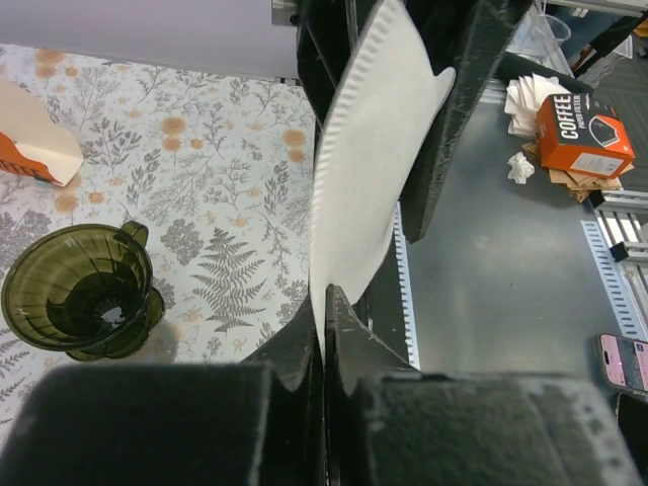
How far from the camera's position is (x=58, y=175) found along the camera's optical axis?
56.9 cm

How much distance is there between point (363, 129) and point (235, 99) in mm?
673

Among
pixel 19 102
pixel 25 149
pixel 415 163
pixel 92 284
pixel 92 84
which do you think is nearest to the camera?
pixel 415 163

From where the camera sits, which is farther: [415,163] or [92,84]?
[92,84]

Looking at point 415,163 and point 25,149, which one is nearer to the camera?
point 415,163

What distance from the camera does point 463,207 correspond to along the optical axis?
0.67m

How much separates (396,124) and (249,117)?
63.1 centimetres

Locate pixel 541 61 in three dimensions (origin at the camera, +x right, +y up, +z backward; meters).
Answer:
(0.488, 0.422, -0.907)

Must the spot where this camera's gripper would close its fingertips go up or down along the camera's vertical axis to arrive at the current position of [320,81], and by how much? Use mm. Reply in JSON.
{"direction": "up", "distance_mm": 85}

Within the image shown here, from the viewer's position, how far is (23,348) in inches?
18.19

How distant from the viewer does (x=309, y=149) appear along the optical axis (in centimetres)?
68.2

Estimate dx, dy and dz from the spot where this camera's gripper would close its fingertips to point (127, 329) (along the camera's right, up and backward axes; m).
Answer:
(-0.162, -0.049, -0.170)

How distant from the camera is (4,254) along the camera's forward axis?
51.0cm

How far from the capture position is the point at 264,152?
664 millimetres

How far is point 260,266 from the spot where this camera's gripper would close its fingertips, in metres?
0.42

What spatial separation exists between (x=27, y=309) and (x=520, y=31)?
1.12 m

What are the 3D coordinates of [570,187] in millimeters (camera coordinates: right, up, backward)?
(437, 102, -715)

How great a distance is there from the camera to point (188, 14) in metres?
0.69

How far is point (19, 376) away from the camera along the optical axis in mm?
448

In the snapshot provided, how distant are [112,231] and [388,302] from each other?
0.37 metres

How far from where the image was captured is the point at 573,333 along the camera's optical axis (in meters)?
0.59

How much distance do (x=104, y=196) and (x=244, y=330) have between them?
0.29m

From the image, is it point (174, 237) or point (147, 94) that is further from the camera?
point (147, 94)

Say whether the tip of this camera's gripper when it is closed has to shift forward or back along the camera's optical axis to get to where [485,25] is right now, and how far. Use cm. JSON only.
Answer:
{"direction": "back", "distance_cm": 3.5}

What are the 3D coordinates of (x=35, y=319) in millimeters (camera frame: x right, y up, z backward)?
(-228, -58, -304)

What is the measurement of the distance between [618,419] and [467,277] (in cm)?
26.5

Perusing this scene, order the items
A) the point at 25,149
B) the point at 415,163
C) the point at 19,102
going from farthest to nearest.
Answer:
the point at 25,149, the point at 19,102, the point at 415,163
